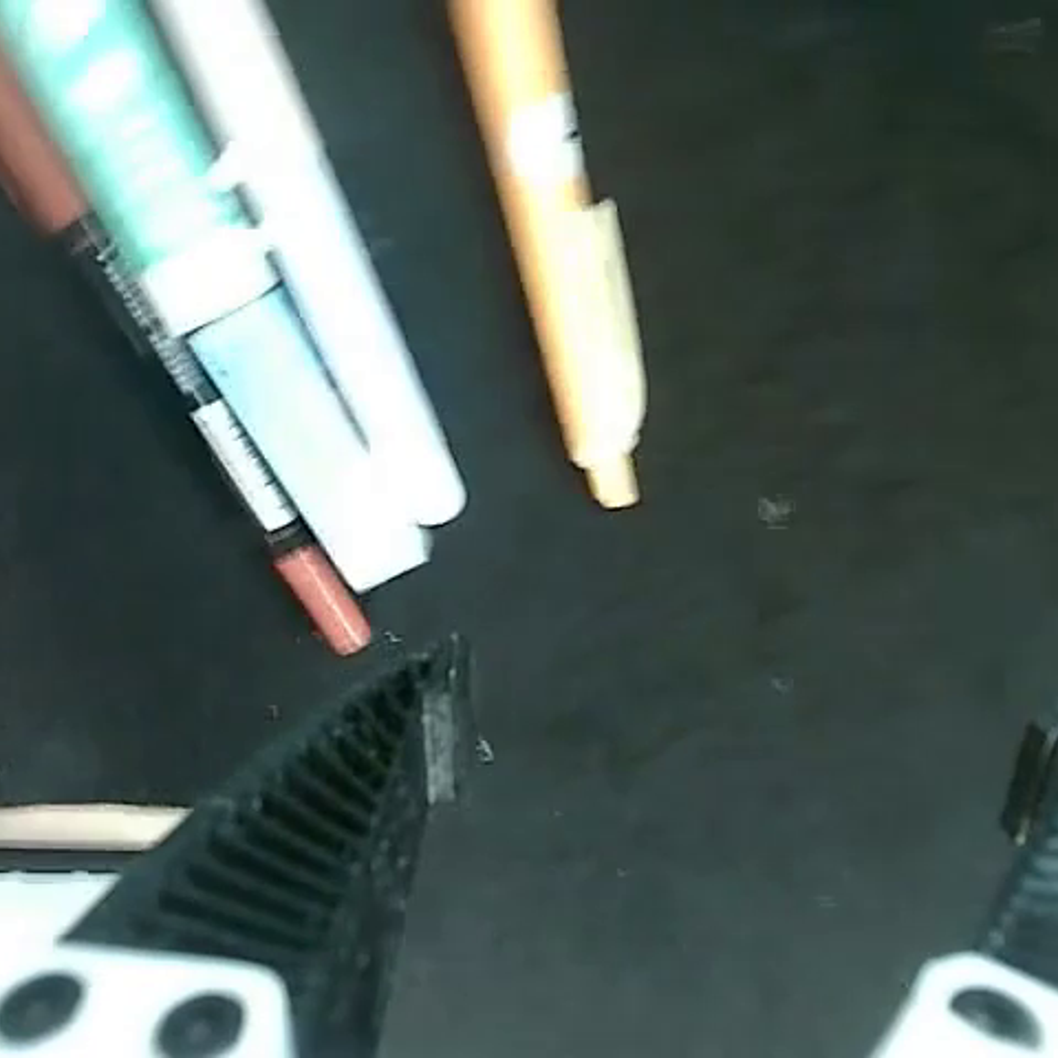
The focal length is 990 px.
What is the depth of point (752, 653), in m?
0.233
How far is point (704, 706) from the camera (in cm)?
23.6
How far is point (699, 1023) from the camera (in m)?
0.263
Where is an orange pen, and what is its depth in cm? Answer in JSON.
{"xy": [554, 241], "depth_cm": 19.1}
